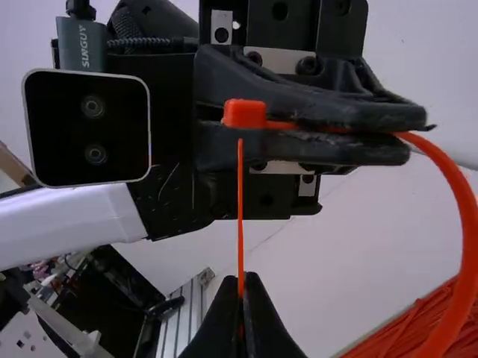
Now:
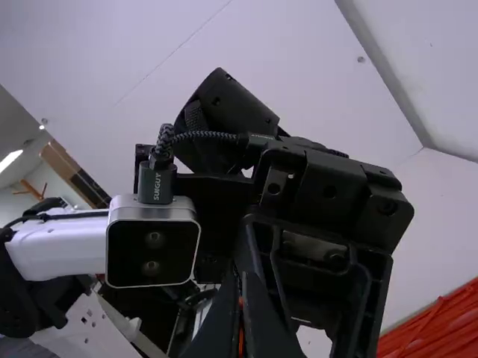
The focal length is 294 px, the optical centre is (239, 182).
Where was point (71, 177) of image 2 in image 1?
[23, 177]
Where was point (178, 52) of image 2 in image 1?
hidden
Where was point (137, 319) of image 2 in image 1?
[97, 332]
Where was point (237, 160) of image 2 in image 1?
moved
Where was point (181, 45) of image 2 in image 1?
hidden
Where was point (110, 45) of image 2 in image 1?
hidden
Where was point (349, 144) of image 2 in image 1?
hidden
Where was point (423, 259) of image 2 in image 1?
[398, 259]
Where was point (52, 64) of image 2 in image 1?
out of view
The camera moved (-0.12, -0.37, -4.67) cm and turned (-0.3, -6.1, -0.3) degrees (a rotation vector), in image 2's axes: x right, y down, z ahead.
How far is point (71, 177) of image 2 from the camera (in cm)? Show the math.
In image 1: (23, 177)
Lens distortion: small
Corrected for the turn = (23, 177) rotated by (0.3, 6.1, 0.3) degrees = (68, 175)
Shift in x = 68 − 71 = -3 px, too small to triangulate
Depth ≈ 263.5 cm
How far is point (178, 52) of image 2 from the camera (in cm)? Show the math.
In image 1: hidden, so can't triangulate
Depth ≈ 71.7 cm
